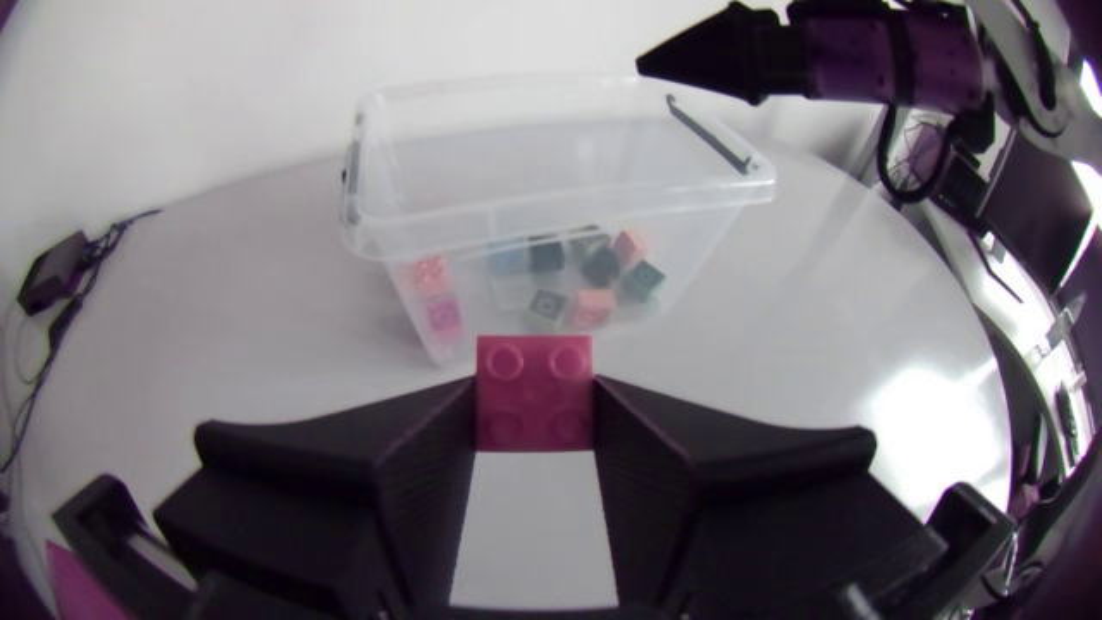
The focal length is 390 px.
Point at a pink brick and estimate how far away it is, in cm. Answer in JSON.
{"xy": [538, 365], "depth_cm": 10.2}
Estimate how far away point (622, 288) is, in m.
0.295
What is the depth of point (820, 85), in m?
0.138
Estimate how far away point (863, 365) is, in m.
0.335
